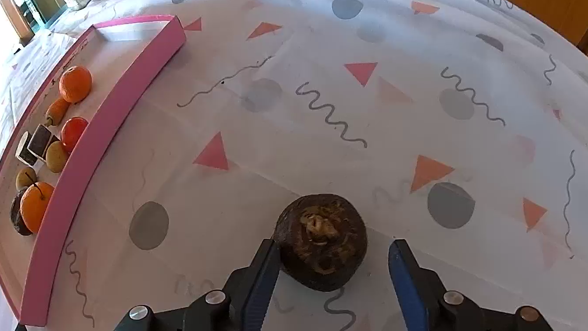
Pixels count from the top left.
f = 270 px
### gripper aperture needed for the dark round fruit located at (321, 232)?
Best guess: 4.5 cm.

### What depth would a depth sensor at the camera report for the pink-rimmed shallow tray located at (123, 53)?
Estimated at 20.7 cm.

